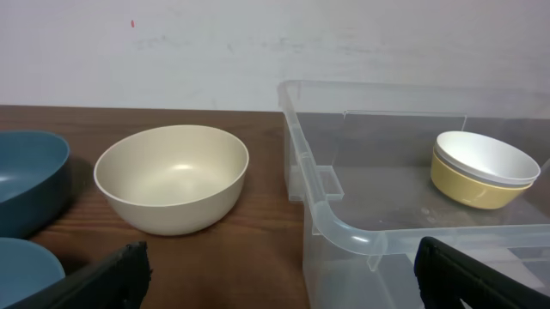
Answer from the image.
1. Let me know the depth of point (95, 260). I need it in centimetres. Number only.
26.7
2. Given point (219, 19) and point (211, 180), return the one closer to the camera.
point (211, 180)
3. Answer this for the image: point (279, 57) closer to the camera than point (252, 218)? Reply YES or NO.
NO.
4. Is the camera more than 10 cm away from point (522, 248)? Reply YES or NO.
YES.
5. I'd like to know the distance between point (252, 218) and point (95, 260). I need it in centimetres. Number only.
16.1
